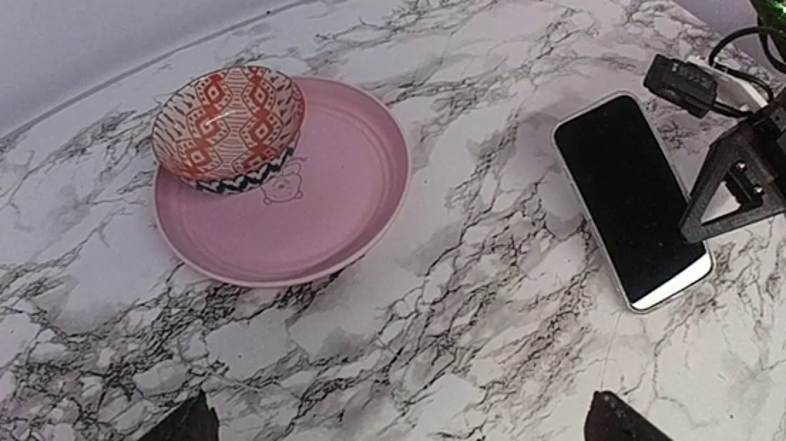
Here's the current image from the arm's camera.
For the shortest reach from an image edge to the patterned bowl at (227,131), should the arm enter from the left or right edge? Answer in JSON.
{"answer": "left"}
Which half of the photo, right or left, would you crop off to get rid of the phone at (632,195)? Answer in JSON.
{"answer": "right"}
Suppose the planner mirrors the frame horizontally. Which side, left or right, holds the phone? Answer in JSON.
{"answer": "left"}
